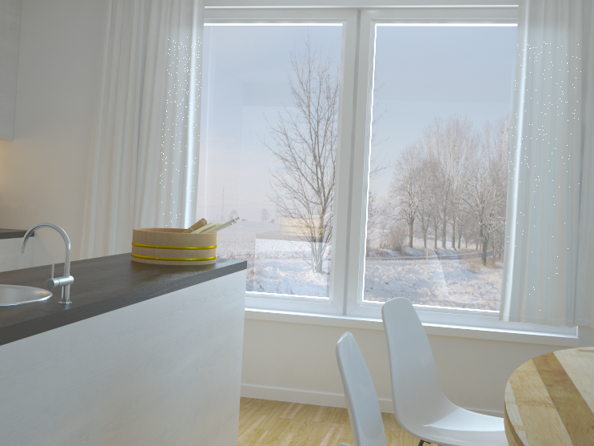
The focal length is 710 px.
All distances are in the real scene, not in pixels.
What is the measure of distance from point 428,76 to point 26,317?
10.4 feet

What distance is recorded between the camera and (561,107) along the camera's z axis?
3.98 m

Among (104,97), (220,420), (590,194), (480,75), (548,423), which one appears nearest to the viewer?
(548,423)

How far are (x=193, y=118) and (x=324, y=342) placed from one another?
1627mm

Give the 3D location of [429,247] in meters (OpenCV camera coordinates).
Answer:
(0.81, 0.15, 4.33)

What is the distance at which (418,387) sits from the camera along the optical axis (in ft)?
8.99

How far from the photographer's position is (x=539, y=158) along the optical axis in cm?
400

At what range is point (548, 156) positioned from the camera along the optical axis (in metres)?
3.98

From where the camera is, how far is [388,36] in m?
4.35

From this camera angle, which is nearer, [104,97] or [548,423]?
[548,423]

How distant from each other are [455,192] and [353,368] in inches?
98.0

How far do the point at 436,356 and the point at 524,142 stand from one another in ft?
4.47

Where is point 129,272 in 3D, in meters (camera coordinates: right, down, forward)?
(-0.63, 0.19, 2.71)

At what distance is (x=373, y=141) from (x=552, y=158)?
41.9 inches

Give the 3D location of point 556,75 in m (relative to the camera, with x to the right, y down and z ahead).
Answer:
(1.49, -0.85, 3.99)

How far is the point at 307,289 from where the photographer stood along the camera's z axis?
4.51 meters

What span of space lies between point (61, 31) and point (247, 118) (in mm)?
1413

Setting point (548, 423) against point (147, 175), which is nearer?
point (548, 423)

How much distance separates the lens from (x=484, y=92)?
423 cm

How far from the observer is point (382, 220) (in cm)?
439

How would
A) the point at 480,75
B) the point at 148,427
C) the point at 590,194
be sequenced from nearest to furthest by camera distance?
the point at 148,427 → the point at 590,194 → the point at 480,75

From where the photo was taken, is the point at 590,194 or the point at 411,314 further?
the point at 590,194

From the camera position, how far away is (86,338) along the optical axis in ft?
6.45
